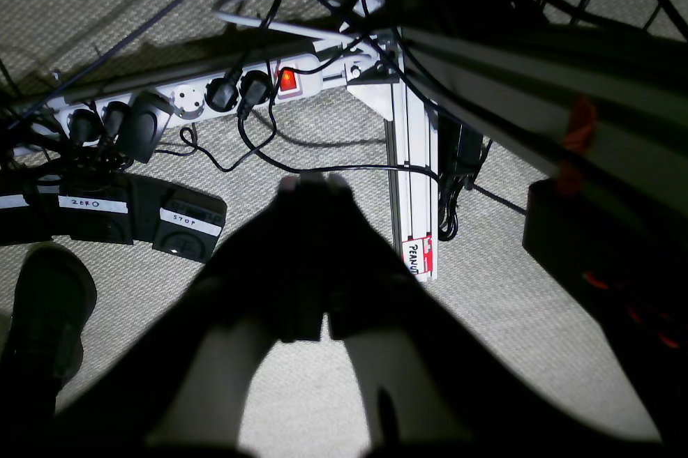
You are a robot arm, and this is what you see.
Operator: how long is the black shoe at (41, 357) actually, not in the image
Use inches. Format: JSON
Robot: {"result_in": 7.6}
